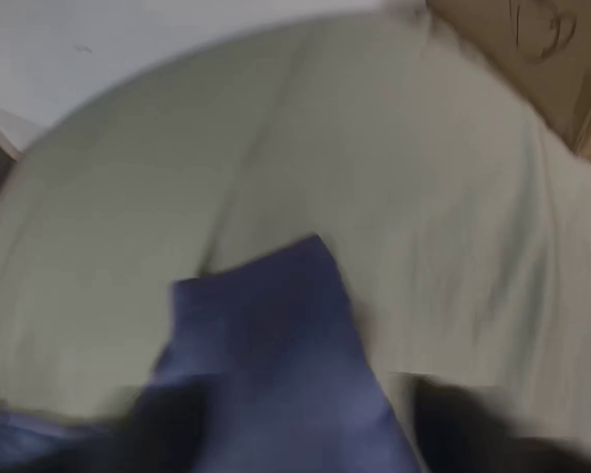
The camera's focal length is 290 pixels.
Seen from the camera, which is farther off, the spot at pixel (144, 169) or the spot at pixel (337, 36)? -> I'd go with the spot at pixel (337, 36).
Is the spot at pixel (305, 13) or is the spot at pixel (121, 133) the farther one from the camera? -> Farther: the spot at pixel (305, 13)
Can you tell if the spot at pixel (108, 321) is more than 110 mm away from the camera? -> Yes
